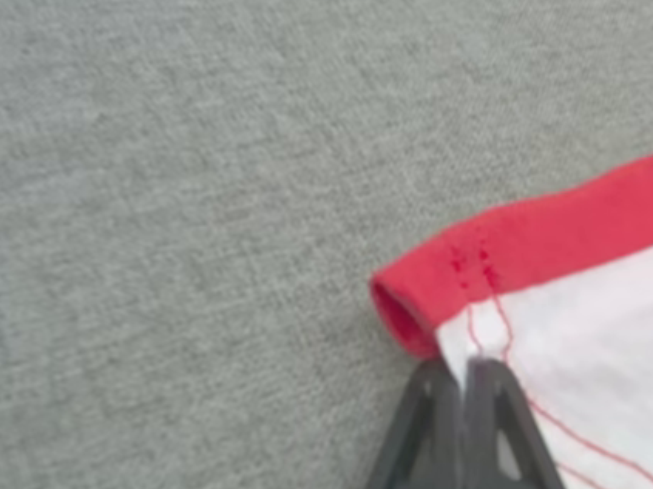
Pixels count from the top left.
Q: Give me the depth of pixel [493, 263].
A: 0.115 m
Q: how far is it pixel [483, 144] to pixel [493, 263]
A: 0.034 m
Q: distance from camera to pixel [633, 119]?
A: 0.152 m
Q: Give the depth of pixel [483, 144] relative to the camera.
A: 0.141 m
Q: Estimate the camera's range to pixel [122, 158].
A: 0.129 m
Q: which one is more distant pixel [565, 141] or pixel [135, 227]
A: pixel [565, 141]
